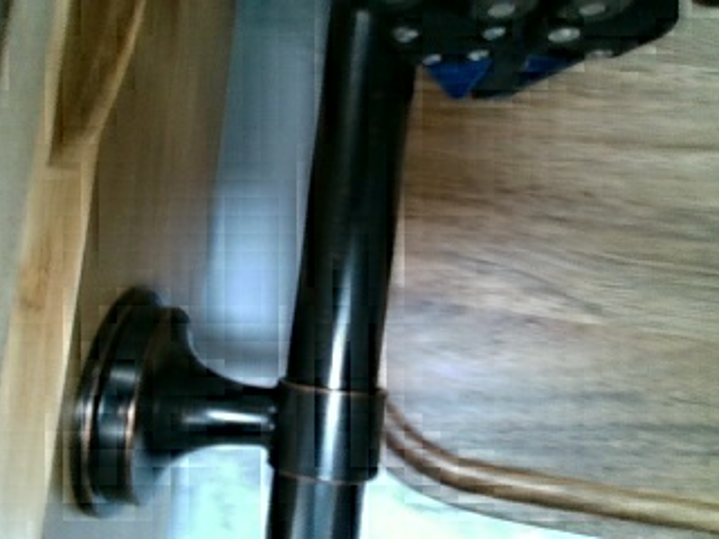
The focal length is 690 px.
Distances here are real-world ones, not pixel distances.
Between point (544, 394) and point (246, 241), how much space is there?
10.9 cm

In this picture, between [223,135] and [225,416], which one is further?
[223,135]

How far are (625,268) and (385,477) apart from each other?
102 millimetres

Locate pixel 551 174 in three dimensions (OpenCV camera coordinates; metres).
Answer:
(0.062, -0.031, 0.228)

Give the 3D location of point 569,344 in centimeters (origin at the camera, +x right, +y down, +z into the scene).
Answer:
(6.7, 2.4, 22.5)

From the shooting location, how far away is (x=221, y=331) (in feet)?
0.758

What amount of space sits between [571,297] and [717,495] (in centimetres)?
7.5

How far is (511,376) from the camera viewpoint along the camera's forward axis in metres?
0.225

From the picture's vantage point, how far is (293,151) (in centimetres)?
23.3

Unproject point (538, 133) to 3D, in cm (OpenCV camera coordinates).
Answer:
(5.8, -4.4, 22.8)

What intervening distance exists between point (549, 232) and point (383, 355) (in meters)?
0.067

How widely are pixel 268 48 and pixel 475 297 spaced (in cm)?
10.9

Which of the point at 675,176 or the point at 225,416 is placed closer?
the point at 225,416

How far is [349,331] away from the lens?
0.416ft

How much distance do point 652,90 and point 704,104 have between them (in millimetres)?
17

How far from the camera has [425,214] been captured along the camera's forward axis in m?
0.229

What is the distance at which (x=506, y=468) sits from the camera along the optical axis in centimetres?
22.4

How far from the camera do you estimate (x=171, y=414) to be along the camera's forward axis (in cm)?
12.7

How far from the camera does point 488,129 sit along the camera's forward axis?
22.9cm

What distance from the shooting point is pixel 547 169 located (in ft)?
0.748

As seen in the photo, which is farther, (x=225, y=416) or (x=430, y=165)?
(x=430, y=165)
